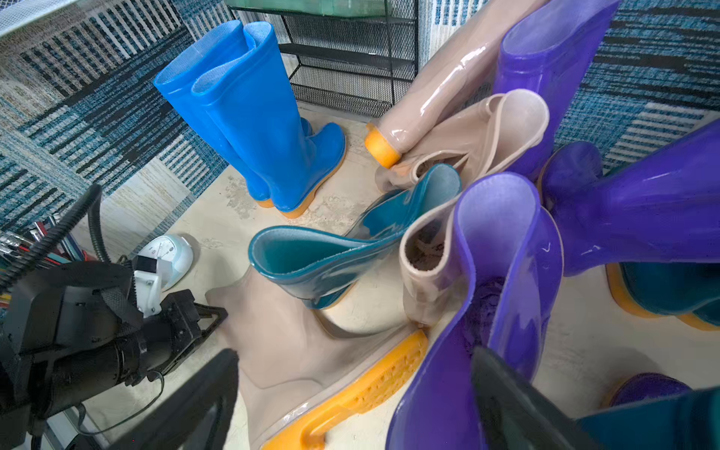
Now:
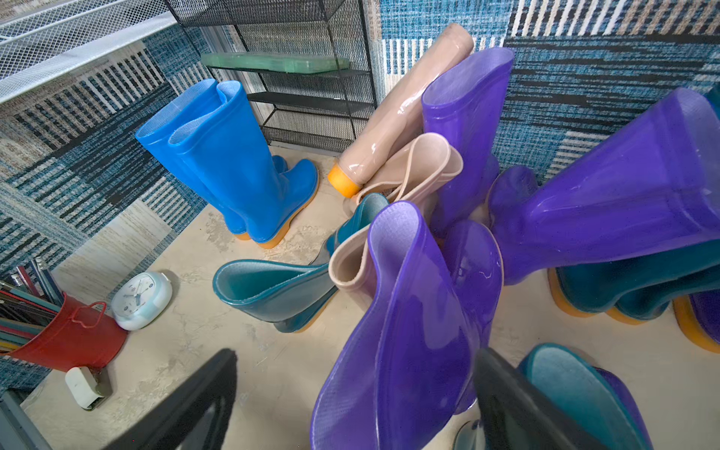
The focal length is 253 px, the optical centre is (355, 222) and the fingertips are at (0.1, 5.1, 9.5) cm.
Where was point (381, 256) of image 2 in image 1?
[471, 238]
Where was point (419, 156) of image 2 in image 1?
[508, 118]
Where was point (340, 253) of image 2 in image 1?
[413, 229]
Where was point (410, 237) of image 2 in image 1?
[520, 219]
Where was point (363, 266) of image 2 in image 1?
[448, 249]
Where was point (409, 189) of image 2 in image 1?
[499, 159]
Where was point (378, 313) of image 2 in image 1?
[470, 308]
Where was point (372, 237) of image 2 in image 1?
[462, 215]
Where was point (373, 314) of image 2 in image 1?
[468, 309]
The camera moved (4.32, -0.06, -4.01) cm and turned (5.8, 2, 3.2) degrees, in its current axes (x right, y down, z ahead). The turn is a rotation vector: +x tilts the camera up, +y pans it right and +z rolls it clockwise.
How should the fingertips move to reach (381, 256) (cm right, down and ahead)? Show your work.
Match in image 1: (471, 238)
Lens distortion: small
With the camera's turn undone = (471, 238) rotated by (-5.8, -2, -3.2) degrees = (463, 257)
Parallax in x = 463 - 381 = 82 px
Pixels from centre = 463 - 355 = 108 px
Depth = (focal length × move right - pixels from centre × move ahead) / parallax = (253 × 4.32 - 108 × (-4.01)) / 82 = (1092.96 - (-433.08)) / 82 = 1526.04 / 82 = 18.6 cm
Right of the camera ≈ 1.9 cm
Down from the camera ≈ 2.3 cm
From the fingertips = (right, down, depth) - fingertips = (1.9, 2.3, 18.6) - (0.1, 5.1, 9.5) = (1.8, -2.8, 9.1) cm
Between the fingers? no
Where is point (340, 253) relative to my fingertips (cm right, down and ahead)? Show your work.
Match in image 1: (413, 229)
Lens distortion: small
With the camera's turn undone = (413, 229) rotated by (-5.8, -2, -3.2) degrees = (405, 252)
Parallax in x = 405 - 340 = 65 px
Pixels from centre = 405 - 355 = 50 px
Depth = (focal length × move right - pixels from centre × move ahead) / parallax = (253 × 4.32 - 50 × (-4.01)) / 65 = (1092.96 - (-200.5)) / 65 = 1293.46 / 65 = 19.9 cm
Right of the camera ≈ -1.2 cm
Down from the camera ≈ 2.2 cm
From the fingertips = (right, down, depth) - fingertips = (-1.2, 2.2, 19.9) - (0.1, 5.1, 9.5) = (-1.3, -2.9, 10.4) cm
Between the fingers? no
